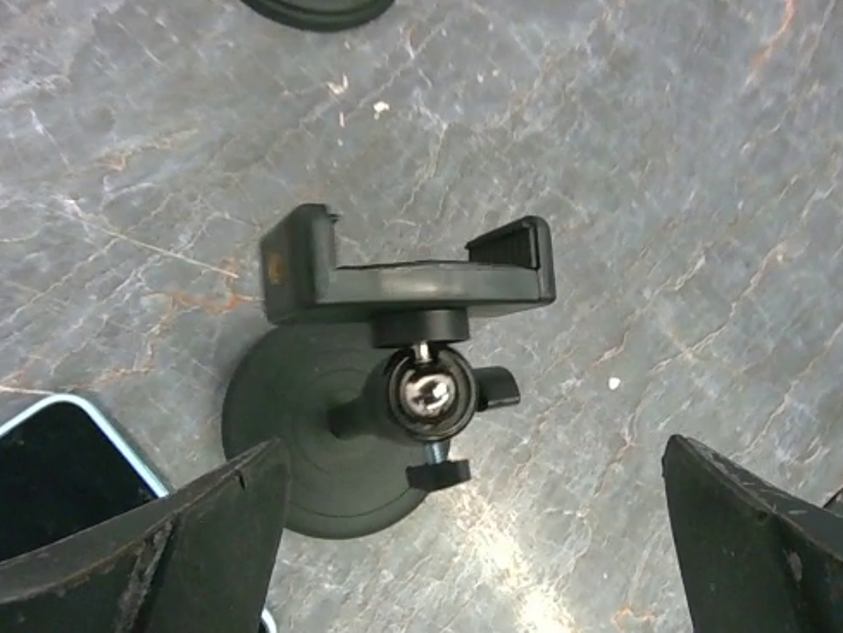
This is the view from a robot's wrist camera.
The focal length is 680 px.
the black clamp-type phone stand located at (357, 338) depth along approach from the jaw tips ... 5.6 in
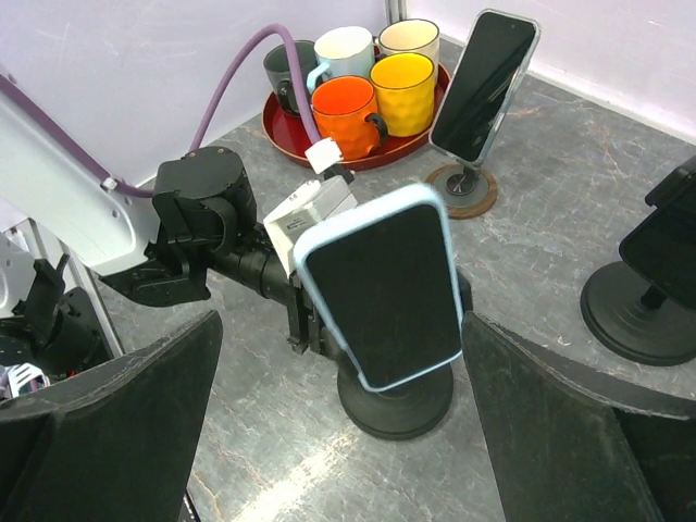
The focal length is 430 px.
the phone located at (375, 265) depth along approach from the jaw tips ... 2.1 in
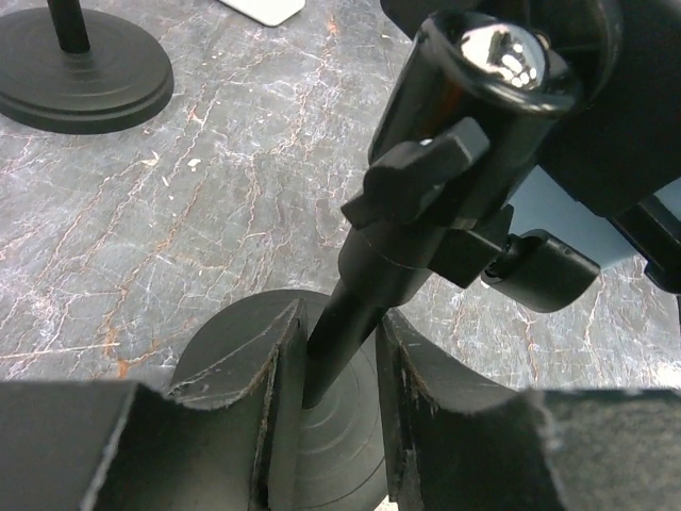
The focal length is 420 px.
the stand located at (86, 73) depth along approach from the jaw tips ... 6.6 in
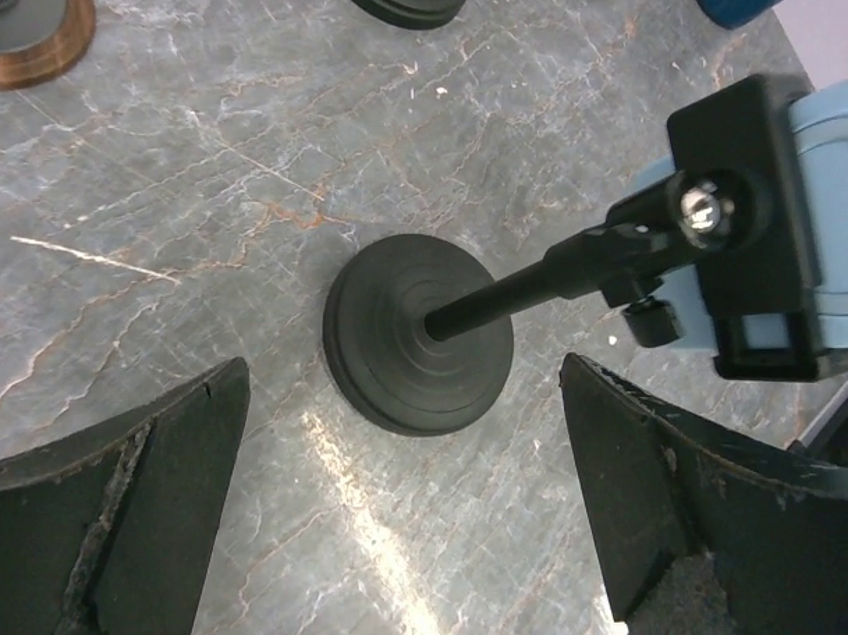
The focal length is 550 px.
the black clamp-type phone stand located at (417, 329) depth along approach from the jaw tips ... 3.6 in
